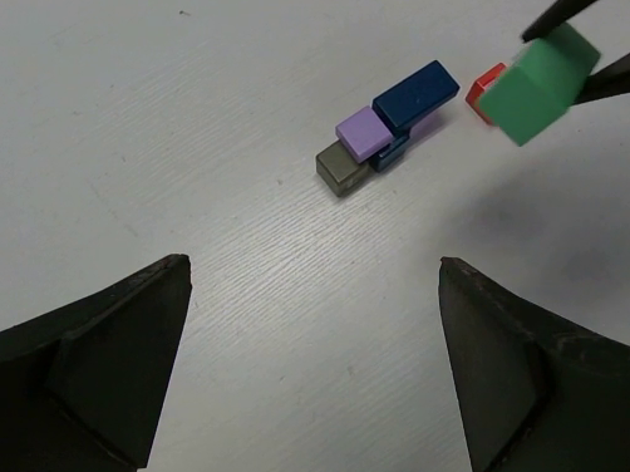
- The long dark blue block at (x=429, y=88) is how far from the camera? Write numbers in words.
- three hundred sixty-one millimetres
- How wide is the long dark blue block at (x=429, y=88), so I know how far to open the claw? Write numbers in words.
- thirty millimetres
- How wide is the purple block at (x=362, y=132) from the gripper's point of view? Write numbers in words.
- thirty-two millimetres
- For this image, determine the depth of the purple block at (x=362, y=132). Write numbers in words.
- three hundred fifty-two millimetres
